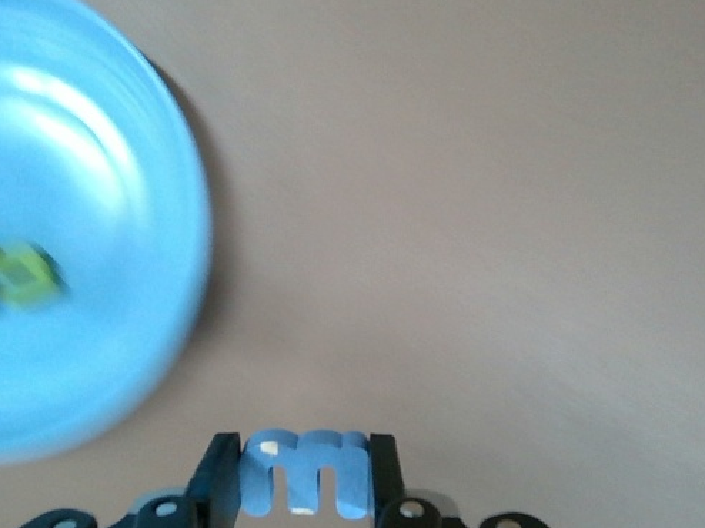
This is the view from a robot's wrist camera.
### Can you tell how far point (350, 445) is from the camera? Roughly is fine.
143 millimetres

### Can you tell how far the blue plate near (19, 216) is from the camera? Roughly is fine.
238 millimetres

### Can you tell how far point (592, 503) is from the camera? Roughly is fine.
266 millimetres

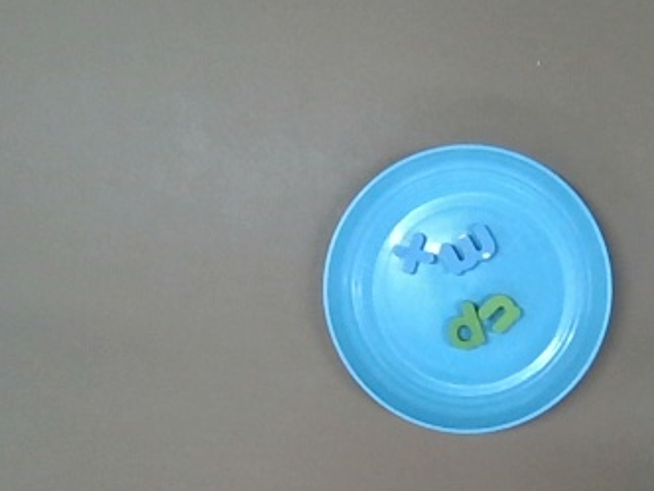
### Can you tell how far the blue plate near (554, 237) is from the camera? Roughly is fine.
521 millimetres

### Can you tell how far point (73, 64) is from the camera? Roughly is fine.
613 millimetres

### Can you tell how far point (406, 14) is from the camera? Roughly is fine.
557 millimetres

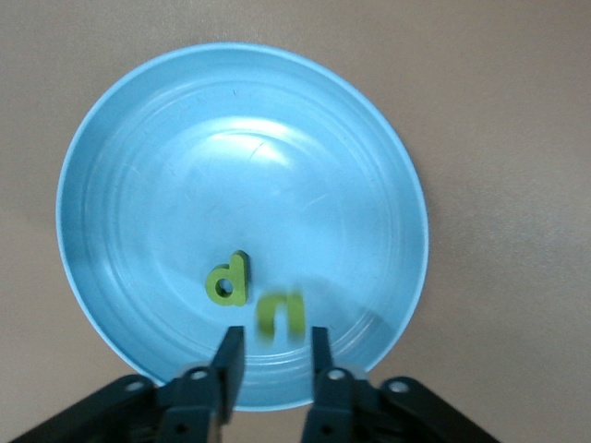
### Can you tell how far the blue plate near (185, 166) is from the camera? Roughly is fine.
199 millimetres

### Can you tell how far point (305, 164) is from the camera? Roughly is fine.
192 millimetres

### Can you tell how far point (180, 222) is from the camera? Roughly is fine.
208 millimetres

